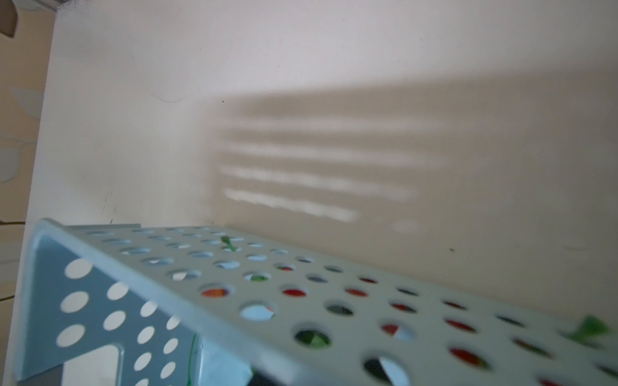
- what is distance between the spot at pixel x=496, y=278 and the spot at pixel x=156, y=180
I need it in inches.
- ~9.5 inches
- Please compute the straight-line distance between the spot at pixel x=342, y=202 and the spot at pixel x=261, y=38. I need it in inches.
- ~4.7 inches
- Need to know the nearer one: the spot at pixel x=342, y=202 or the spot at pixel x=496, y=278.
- the spot at pixel x=496, y=278
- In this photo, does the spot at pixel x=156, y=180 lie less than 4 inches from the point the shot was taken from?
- no
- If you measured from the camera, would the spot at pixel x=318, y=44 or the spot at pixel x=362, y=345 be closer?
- the spot at pixel x=362, y=345
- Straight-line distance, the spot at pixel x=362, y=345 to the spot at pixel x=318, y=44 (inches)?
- ~5.5 inches
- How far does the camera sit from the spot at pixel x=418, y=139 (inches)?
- ~4.0 inches
